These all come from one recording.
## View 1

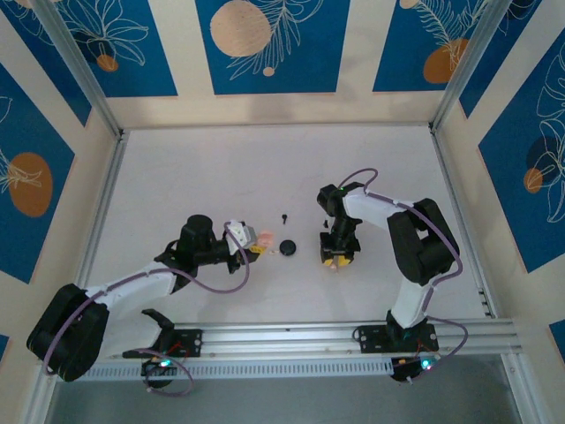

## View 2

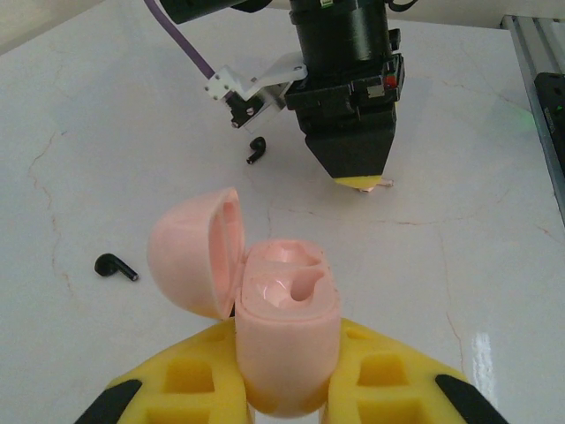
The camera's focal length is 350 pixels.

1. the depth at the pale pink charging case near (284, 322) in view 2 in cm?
5.7 centimeters
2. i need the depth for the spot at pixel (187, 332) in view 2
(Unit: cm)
22.0 centimeters
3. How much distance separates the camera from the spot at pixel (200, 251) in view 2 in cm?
6.2 centimeters
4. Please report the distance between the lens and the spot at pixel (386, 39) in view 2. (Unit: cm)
21.0 centimeters
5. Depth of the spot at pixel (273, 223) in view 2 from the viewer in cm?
27.8 centimeters
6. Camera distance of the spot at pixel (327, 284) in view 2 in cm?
7.1 centimeters
